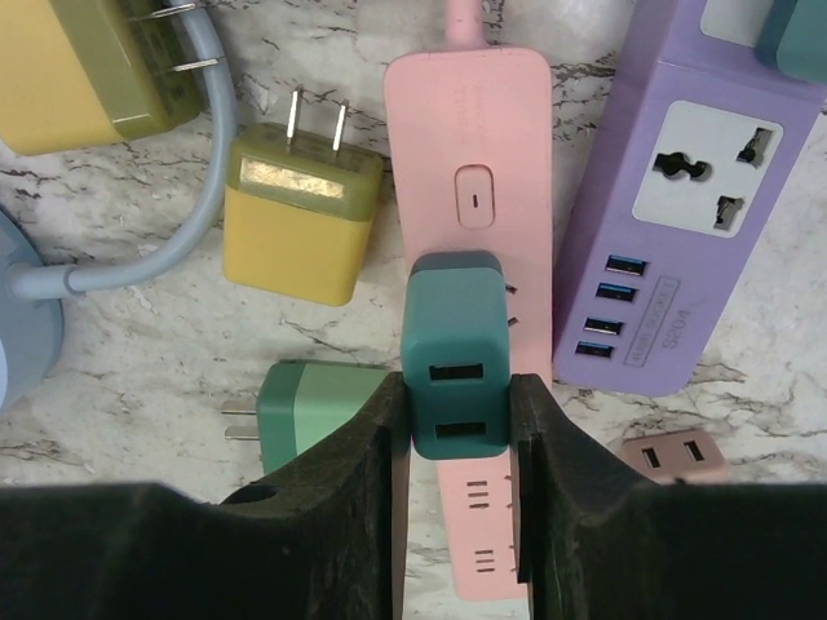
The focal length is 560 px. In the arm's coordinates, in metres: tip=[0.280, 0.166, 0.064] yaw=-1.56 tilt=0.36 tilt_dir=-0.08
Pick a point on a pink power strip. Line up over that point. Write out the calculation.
Pink power strip: at (465, 93)
Spot straight below the gripper: (465, 382)
Gap right in the picture ≈ 0.002 m
Gap up in the picture ≈ 0.068 m
Picture right, in the arm's axes = (cos(yaw), sin(yaw)) = (cos(-1.56), sin(-1.56)) = (0.011, -1.000)
Picture up, in the arm's axes = (-sin(yaw), cos(yaw)) = (1.000, 0.011)
Move = gap right × picture right + gap up × picture up = 0.002 × (0.011, -1.000) + 0.068 × (1.000, 0.011) = (0.068, -0.001) m
Goal = tip + move = (0.280, 0.166) + (0.068, -0.001) = (0.348, 0.165) m
Distance to move = √(0.068² + (-0.001)²) = 0.068 m
Already lined up (within 0.02 m)? 0.068 ≥ 0.02, so no
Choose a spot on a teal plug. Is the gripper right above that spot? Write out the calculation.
Teal plug: at (454, 348)
Spot straight below the gripper: (465, 382)
Gap right in the picture ≈ -0.003 m
Gap up in the picture ≈ 0.018 m
Picture right, in the arm's axes = (cos(yaw), sin(yaw)) = (cos(-1.56), sin(-1.56)) = (0.011, -1.000)
Picture up, in the arm's axes = (-sin(yaw), cos(yaw)) = (1.000, 0.011)
Move = gap right × picture right + gap up × picture up = -0.003 × (0.011, -1.000) + 0.018 × (1.000, 0.011) = (0.018, 0.003) m
Goal = tip + move = (0.280, 0.166) + (0.018, 0.003) = (0.298, 0.169) m
Distance to move = √(0.018² + 0.003²) = 0.018 m
Lined up (within 0.02 m)? 0.018 < 0.02, so yes
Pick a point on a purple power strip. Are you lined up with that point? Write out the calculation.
Purple power strip: at (629, 341)
Spot straight below the gripper: (465, 382)
Gap right in the picture ≈ 0.053 m
Gap up in the picture ≈ -0.009 m (measured parallel to the ground, though from here the point appears above the landing spot)
Picture right, in the arm's axes = (cos(yaw), sin(yaw)) = (cos(-1.56), sin(-1.56)) = (0.011, -1.000)
Picture up, in the arm's axes = (-sin(yaw), cos(yaw)) = (1.000, 0.011)
Move = gap right × picture right + gap up × picture up = 0.053 × (0.011, -1.000) + (-0.009) × (1.000, 0.011) = (-0.008, -0.053) m
Goal = tip + move = (0.280, 0.166) + (-0.008, -0.053) = (0.272, 0.113) m
Distance to move = √((-0.008)² + (-0.053)²) = 0.054 m
Lined up (within 0.02 m)? 0.054 ≥ 0.02, so no
